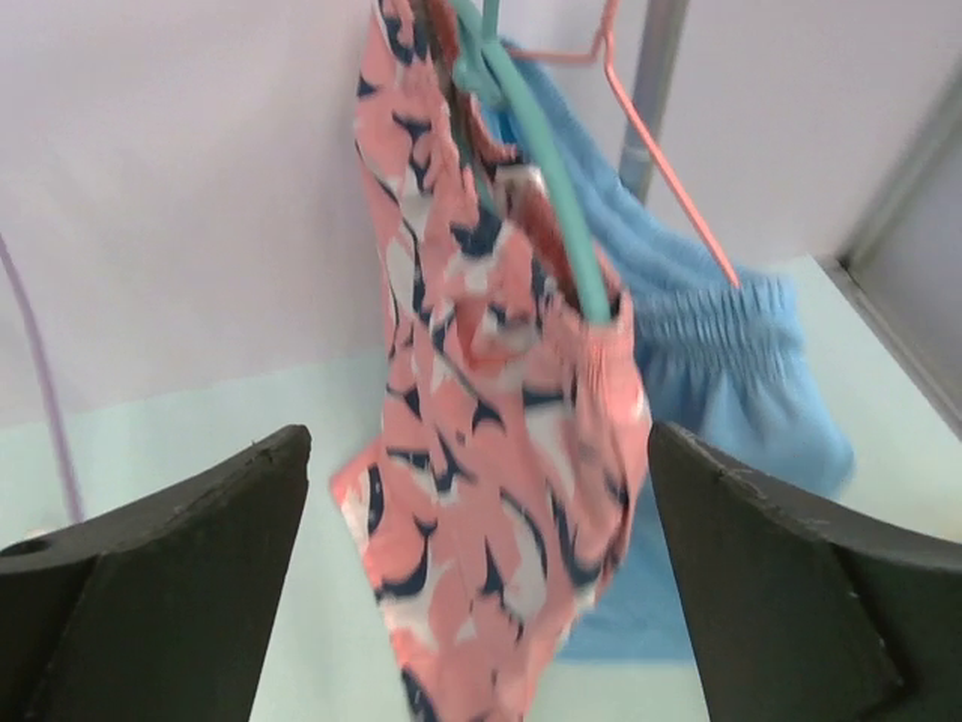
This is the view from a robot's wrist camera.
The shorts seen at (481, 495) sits 0.311 m from the gripper's fingertips.
